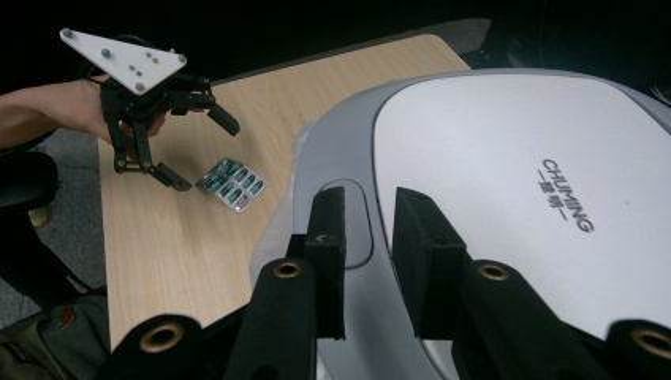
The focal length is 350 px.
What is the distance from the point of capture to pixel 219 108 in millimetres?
405

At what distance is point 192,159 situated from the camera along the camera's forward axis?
1.557 feet

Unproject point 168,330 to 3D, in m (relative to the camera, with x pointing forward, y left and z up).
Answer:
(0.059, 0.029, -0.024)

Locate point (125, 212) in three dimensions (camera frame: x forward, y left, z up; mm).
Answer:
(426, 260, -29)

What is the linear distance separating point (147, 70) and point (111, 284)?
23.4cm

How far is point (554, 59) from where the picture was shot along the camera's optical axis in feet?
4.797

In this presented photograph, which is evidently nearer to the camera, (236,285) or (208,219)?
(236,285)

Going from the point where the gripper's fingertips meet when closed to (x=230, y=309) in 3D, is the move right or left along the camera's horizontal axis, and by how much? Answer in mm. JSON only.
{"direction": "left", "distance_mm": 120}

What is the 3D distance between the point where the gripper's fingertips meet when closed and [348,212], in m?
0.032

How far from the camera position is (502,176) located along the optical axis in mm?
152

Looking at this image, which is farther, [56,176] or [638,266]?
[56,176]

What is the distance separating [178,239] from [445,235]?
1.304ft

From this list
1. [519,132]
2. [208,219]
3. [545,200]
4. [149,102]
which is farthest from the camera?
[208,219]

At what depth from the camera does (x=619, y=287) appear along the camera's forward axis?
0.125 meters

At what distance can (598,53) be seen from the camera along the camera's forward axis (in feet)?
4.340

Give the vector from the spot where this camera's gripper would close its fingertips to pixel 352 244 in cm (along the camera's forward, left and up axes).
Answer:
(2.4, 0.2, -1.5)

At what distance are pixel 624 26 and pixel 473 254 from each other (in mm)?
1580

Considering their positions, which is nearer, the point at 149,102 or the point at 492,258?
the point at 492,258

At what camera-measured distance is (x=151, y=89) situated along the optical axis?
338mm

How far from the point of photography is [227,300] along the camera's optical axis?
1.211 ft

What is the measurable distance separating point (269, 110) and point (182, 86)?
161mm

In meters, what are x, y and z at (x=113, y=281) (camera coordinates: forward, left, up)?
(0.378, 0.245, -0.101)

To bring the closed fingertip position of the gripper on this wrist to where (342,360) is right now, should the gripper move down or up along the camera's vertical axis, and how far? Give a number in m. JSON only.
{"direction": "down", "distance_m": 0.052}

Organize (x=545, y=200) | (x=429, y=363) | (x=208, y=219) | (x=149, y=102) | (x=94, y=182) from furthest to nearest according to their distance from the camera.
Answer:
(x=94, y=182), (x=208, y=219), (x=149, y=102), (x=545, y=200), (x=429, y=363)

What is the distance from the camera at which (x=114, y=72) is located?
0.298 m

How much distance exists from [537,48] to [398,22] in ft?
2.353

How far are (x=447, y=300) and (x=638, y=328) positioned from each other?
31mm
